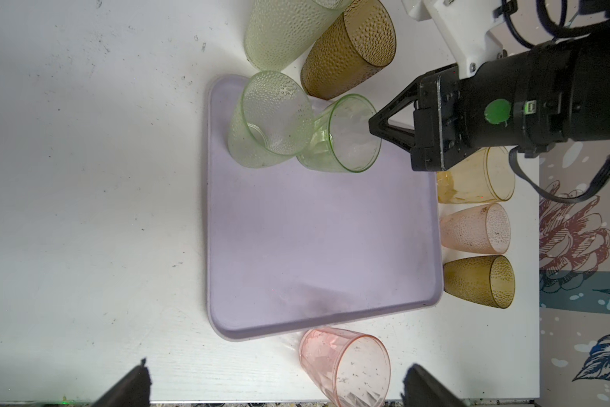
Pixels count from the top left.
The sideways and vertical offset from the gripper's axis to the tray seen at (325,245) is 6.8 cm to the right and 8.5 cm down.
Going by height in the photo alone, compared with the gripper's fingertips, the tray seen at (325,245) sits higher.
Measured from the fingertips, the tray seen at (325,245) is 25.6 cm away.
